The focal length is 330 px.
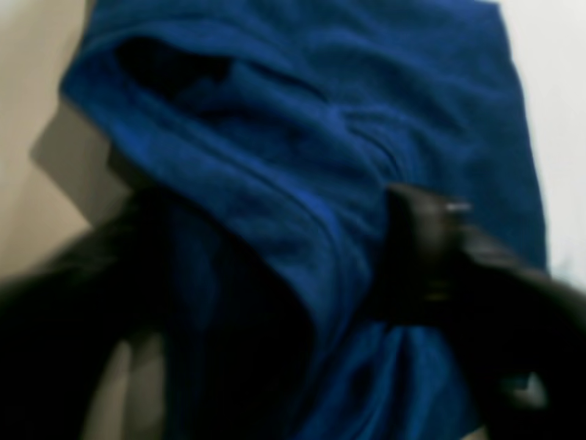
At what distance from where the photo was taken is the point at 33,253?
84 mm

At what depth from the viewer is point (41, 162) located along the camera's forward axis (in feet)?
0.287

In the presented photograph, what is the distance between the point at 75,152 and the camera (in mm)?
91

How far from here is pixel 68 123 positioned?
0.297 ft

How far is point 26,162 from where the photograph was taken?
8.6 cm

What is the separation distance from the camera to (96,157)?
0.088 m

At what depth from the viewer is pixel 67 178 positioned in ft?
0.294

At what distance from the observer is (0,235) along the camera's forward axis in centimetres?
8.1

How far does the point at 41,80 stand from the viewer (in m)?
0.090
